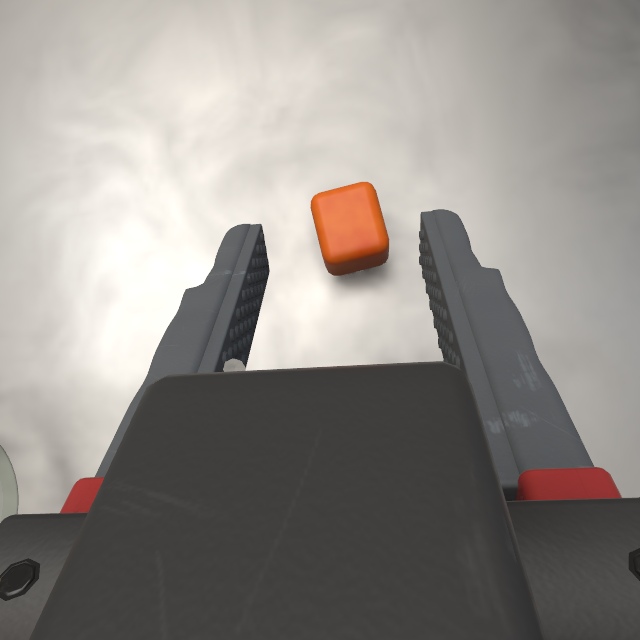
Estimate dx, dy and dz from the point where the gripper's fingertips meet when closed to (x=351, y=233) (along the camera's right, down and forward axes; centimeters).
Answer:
(0.6, -1.1, 5.0)

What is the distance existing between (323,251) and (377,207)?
0.028 m

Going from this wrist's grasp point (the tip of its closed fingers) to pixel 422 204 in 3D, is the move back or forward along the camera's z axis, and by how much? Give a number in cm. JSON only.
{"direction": "forward", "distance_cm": 7.7}

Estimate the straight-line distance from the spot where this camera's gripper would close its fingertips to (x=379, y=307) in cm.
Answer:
7.5

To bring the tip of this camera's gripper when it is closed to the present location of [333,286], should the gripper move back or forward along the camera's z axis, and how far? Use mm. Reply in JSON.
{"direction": "forward", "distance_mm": 74}

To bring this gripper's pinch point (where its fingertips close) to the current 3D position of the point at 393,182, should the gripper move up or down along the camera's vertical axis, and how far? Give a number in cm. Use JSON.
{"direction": "up", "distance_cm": 3.9}

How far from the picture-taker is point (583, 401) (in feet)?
0.723

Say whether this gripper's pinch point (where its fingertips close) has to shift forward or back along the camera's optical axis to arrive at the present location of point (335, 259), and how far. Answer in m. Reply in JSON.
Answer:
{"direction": "forward", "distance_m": 0.050}

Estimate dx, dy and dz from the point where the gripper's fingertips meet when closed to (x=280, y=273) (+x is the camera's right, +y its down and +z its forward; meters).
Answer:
(-0.025, 0.003, 0.077)

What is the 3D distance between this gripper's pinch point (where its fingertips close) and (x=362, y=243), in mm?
50

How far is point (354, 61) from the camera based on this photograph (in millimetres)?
260

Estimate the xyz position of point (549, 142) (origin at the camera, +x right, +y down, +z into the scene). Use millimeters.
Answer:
(103, -79, 243)

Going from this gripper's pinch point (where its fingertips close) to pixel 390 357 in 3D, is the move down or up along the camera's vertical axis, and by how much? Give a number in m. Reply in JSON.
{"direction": "down", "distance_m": 0.040}

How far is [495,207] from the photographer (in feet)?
0.786

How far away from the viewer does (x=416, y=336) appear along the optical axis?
0.762ft

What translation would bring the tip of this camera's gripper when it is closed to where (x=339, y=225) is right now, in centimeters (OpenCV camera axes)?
(0.1, -1.4, 5.1)

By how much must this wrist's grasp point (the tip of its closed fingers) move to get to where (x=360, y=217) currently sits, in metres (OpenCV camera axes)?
(0.009, -0.017, 0.051)

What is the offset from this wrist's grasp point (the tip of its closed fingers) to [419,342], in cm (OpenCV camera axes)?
(3.6, 3.3, 6.5)

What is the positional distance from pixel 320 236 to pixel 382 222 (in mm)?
26

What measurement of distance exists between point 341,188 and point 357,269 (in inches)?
1.36
